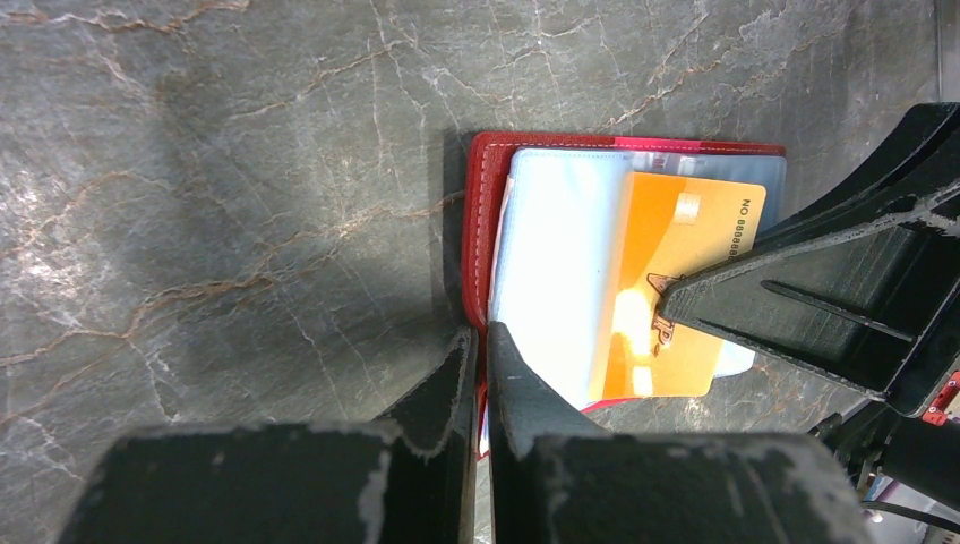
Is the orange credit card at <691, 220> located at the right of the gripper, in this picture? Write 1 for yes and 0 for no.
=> 1
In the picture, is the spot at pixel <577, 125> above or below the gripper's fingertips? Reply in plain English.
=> In the picture, the spot at pixel <577, 125> is above the gripper's fingertips.
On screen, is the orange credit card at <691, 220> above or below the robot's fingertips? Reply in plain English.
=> In the image, the orange credit card at <691, 220> is above the robot's fingertips.
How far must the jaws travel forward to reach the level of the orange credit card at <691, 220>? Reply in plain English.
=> Only counting the approach direction, the orange credit card at <691, 220> is forward of the fingertip plane by 4.2 cm.
